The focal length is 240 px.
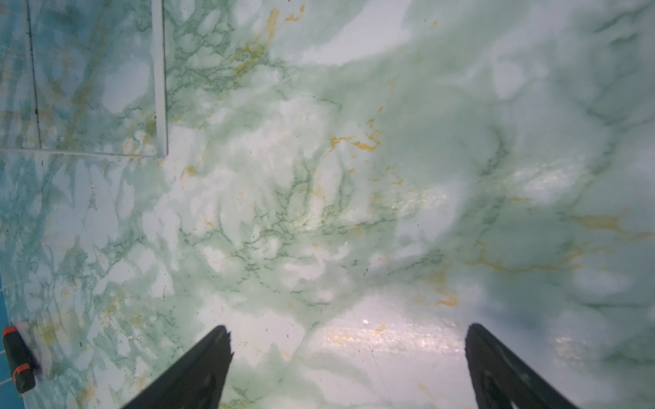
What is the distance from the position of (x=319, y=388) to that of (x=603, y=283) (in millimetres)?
148

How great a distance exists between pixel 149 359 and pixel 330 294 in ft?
0.745

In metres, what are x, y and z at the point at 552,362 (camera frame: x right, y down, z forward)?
(0.090, 0.059, 0.091)

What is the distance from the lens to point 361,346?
0.436 feet

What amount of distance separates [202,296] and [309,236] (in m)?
0.117

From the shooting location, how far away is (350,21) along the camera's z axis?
0.120 metres

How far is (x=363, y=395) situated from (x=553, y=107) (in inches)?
6.19

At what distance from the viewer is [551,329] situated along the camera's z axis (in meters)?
0.090

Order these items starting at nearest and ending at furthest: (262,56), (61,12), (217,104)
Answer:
(262,56), (217,104), (61,12)

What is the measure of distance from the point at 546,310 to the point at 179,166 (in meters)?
0.241

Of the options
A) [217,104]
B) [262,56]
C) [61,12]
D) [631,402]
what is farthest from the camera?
[61,12]

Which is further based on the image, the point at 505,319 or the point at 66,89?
the point at 66,89

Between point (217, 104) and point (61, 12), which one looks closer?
point (217, 104)

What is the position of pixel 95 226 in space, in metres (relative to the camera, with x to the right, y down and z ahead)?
(-0.250, 0.022, 0.285)

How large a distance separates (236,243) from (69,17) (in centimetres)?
30.4

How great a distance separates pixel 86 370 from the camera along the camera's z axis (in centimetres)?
33.5

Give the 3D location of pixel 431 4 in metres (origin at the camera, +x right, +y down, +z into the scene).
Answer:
(0.045, -0.082, 0.101)

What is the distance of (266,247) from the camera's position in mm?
162

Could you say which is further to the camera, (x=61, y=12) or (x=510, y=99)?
(x=61, y=12)

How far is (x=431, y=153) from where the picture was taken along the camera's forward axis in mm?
107

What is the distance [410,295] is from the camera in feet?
0.384

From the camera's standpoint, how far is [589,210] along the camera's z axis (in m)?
0.081

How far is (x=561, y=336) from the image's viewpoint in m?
0.089
